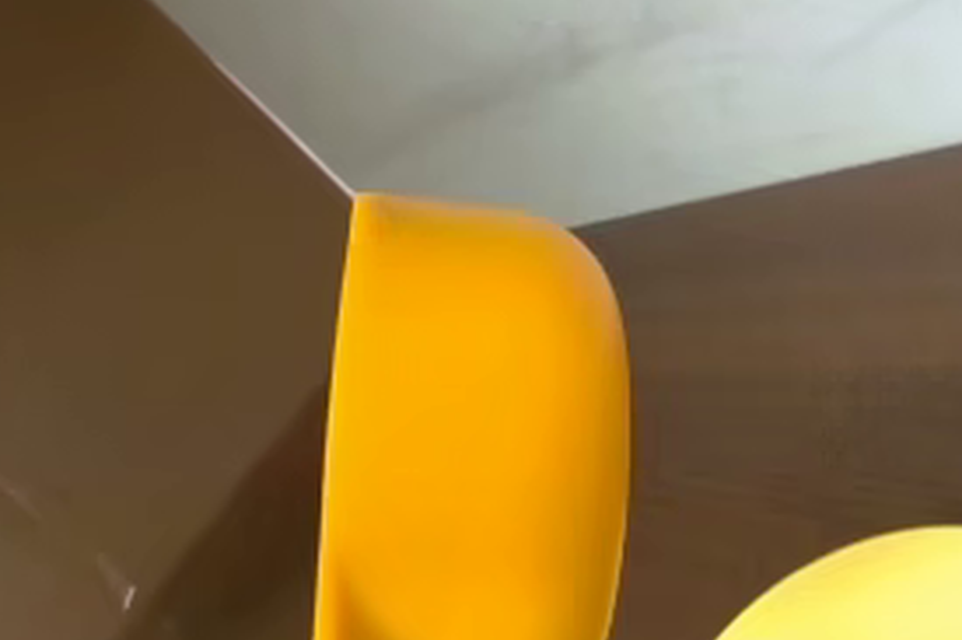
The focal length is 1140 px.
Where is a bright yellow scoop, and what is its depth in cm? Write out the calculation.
Position in the image: (477, 410)
Opposite edges: (326, 507), (619, 527)
Size in the image = √((619 - 326)² + (527 - 507)²) = 294 px
Actual size ≈ 2.6 cm
Distance = focal length · actual size / size in the image = 1140 · 2.6 / 294 = 10.1 cm
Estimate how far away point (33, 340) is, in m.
0.97
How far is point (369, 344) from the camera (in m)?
0.10
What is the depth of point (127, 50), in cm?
100.3
